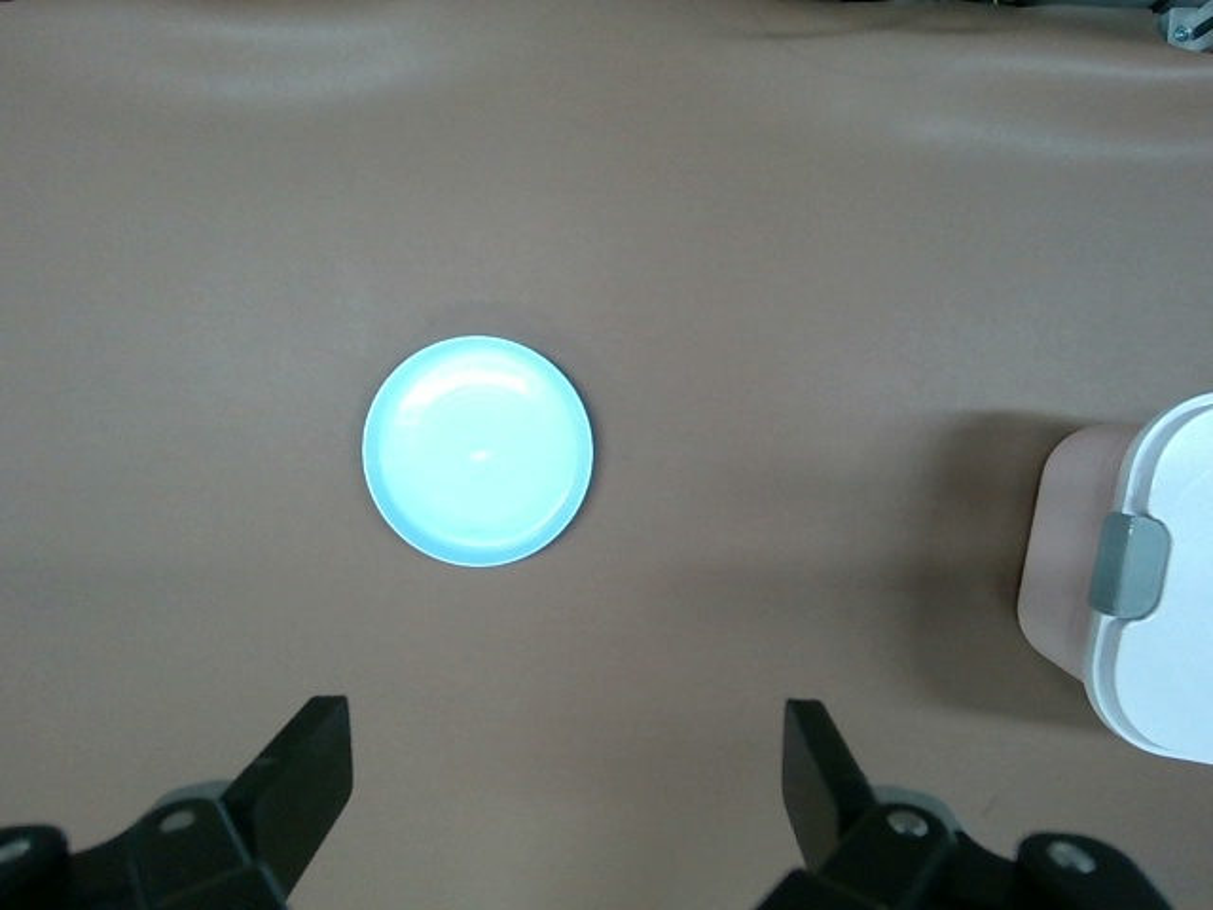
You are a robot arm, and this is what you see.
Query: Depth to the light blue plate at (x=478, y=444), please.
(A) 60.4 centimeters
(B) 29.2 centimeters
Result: A
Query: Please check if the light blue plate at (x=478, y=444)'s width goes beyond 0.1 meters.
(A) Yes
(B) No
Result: A
